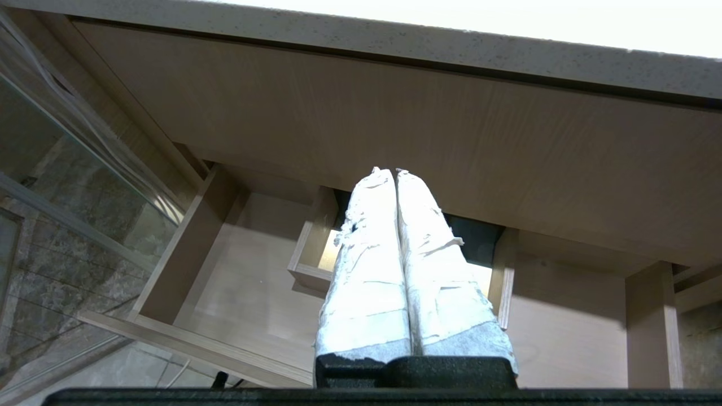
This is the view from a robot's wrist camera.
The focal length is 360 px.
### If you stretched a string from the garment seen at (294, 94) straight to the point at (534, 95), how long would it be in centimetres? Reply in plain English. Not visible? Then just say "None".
None

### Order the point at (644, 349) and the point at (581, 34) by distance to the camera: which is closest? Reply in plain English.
It looks like the point at (581, 34) is nearer.

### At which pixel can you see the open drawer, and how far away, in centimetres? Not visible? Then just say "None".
(248, 282), 78.8 cm

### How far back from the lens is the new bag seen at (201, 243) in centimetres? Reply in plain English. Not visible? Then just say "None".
None

